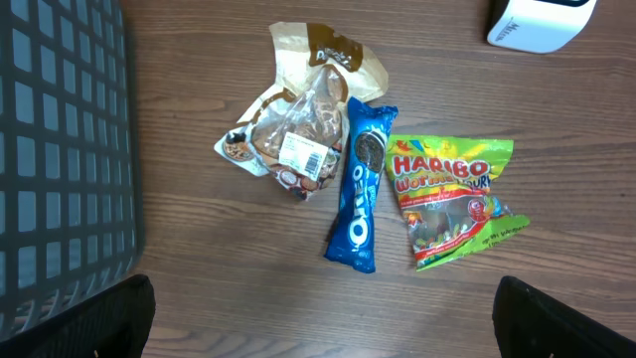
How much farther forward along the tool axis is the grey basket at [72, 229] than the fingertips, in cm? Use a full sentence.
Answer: Along the gripper's pointing direction, the grey basket at [72, 229] lies ahead of the fingertips by 13.8 centimeters.
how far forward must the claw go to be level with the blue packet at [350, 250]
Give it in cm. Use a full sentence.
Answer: The forward distance from the fingertips along the approach axis to the blue packet at [350, 250] is 21.5 centimeters.
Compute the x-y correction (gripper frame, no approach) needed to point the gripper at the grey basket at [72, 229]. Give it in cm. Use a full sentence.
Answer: In the gripper frame, pointing the fingers straight at the grey basket at [72, 229] calls for a shift of 19.5 centimeters left and 7.4 centimeters down.
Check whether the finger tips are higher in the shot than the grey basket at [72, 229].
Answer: No.
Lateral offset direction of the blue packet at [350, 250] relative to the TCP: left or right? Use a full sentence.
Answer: Compared with the jaws, the blue packet at [350, 250] is off to the right.
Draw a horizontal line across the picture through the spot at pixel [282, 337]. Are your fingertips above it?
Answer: Yes.
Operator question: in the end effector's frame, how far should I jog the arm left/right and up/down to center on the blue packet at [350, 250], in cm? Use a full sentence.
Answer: In the gripper's own frame, pointing the fingers straight at the blue packet at [350, 250] calls for a shift of 3.4 centimeters right and 15.3 centimeters down.
